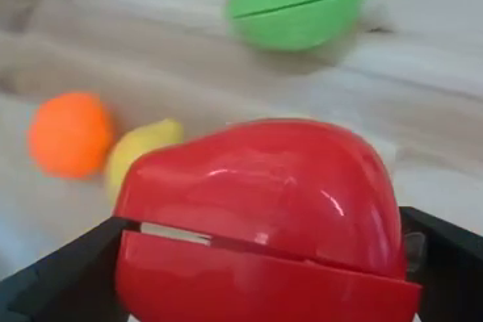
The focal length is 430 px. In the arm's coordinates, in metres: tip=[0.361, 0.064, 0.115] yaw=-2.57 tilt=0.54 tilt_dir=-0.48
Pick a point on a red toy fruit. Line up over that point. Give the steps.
Red toy fruit: at (263, 246)
Going straight down, the gripper lands at: (268, 224)
Gap right in the picture ≈ 0.006 m
Gap up in the picture ≈ -0.002 m
Picture right, in the arm's axes = (cos(yaw), sin(yaw)) = (cos(-2.57), sin(-2.57)) = (-0.841, -0.541)
Picture up, in the arm's axes = (-sin(yaw), cos(yaw)) = (0.541, -0.841)
Move = gap right × picture right + gap up × picture up = 0.006 × (-0.841, -0.541) + (-0.002) × (0.541, -0.841) = (-0.006, -0.002) m
Goal = tip + move = (0.361, 0.064) + (-0.006, -0.002) = (0.355, 0.062) m
Distance to move = √((-0.006)² + (-0.002)²) = 0.006 m
Lined up before the move (within 0.02 m)? 0.006 < 0.02, so yes
